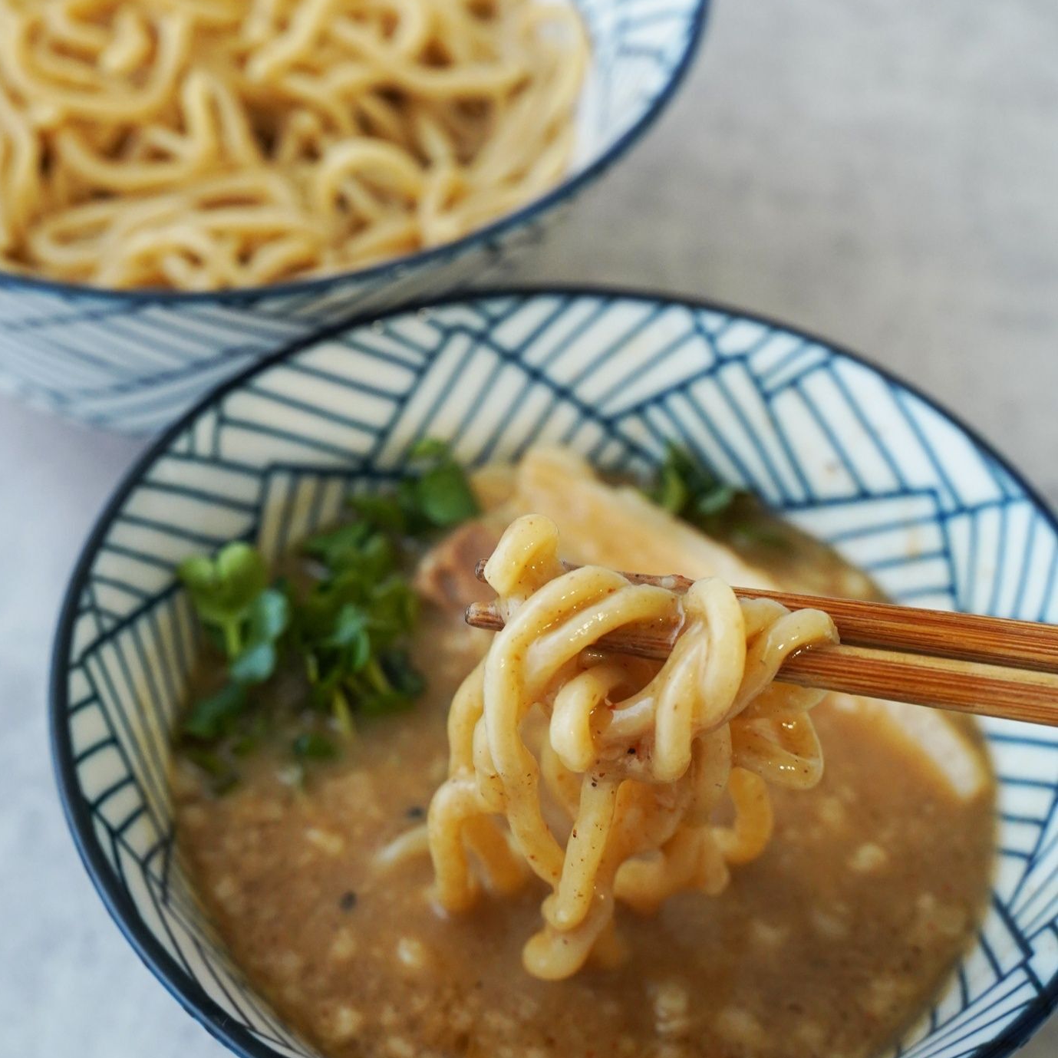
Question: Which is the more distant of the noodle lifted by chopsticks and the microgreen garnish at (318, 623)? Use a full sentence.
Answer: Of the noodle lifted by chopsticks and the microgreen garnish at (318, 623), the one sitting further away is the microgreen garnish.

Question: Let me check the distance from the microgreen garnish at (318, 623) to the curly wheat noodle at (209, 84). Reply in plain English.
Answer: Straight-line distance, the microgreen garnish at (318, 623) to the curly wheat noodle at (209, 84): 138 mm.

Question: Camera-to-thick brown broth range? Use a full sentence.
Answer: The thick brown broth appears at a camera distance of 310 mm.

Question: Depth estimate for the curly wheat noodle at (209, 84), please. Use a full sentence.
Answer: The range from the camera to the curly wheat noodle at (209, 84) is 434 mm.

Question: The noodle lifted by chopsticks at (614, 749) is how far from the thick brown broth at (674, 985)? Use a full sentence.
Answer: A straight line from the thick brown broth at (674, 985) to the noodle lifted by chopsticks at (614, 749) would be 50 mm long.

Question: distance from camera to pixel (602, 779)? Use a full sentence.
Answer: Looking through the camera, pixel (602, 779) is about 285 mm away.

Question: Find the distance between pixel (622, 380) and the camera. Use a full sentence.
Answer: The depth at pixel (622, 380) is 364 mm.

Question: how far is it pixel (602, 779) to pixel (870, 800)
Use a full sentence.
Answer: As the crow flies, pixel (602, 779) to pixel (870, 800) is 64 mm.

